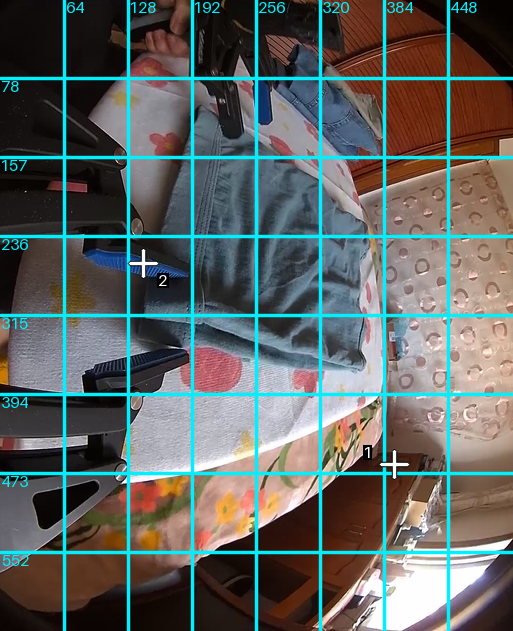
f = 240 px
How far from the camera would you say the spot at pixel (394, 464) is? 1300 millimetres.
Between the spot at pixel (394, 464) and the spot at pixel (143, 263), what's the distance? Just about 2035 millimetres.
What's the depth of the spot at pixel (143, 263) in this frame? The depth is 88 millimetres.
